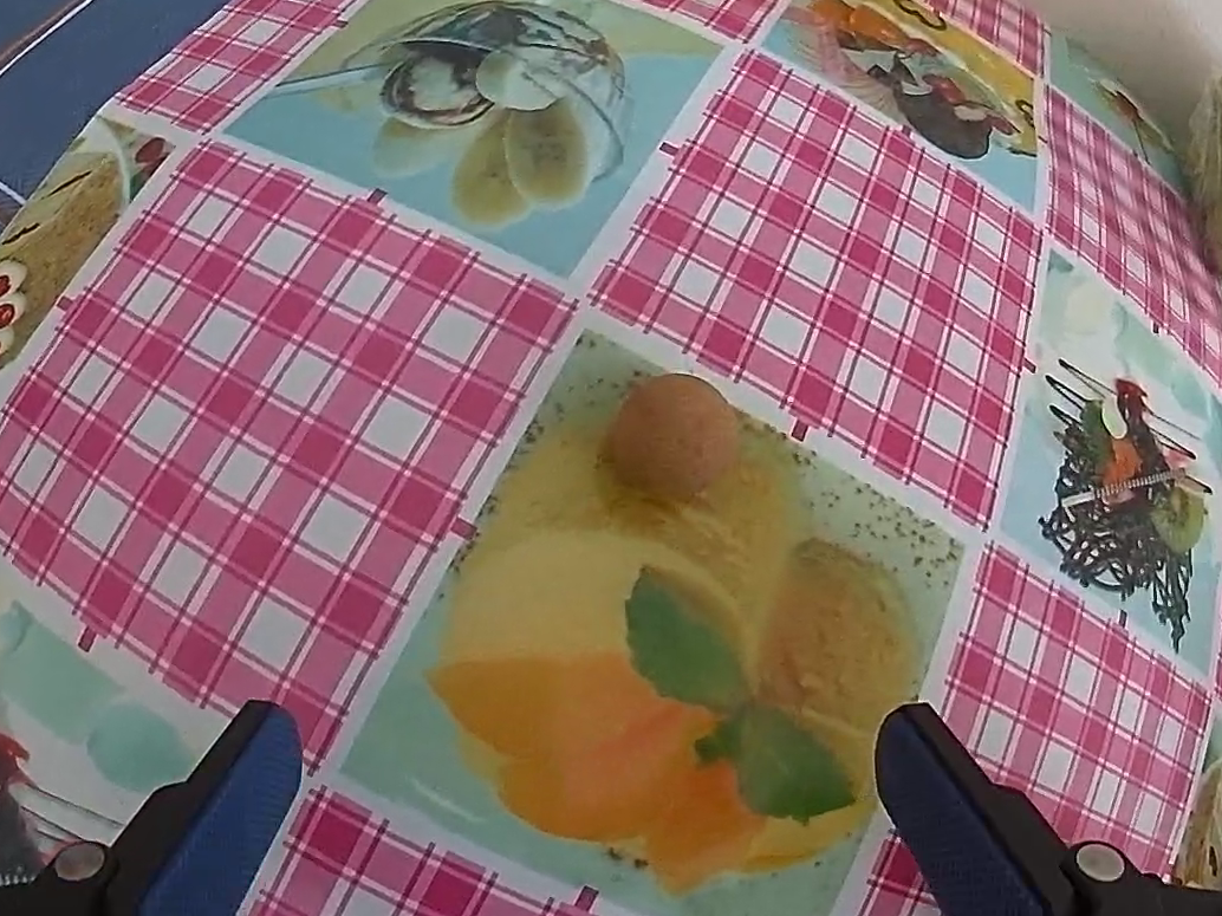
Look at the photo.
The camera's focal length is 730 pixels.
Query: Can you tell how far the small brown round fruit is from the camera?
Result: Seen from the camera, the small brown round fruit lies at a depth of 14.7 cm.
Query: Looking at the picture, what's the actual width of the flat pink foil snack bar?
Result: No flat pink foil snack bar in view, so I can't say.
